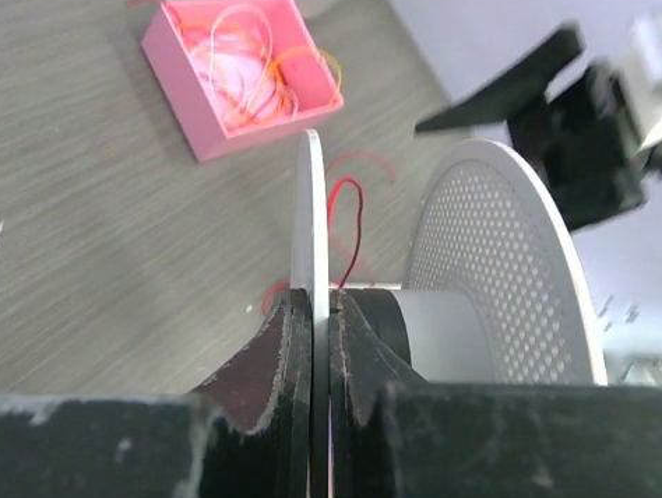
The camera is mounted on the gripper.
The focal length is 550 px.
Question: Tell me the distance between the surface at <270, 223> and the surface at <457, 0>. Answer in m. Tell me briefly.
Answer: Looks like 0.506 m.

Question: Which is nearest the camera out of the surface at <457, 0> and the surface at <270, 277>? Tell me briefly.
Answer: Should be the surface at <270, 277>.

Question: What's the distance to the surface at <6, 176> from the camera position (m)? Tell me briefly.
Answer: I'd say 0.472 m.

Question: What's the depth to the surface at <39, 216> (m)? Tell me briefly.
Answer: Close to 0.480 m.

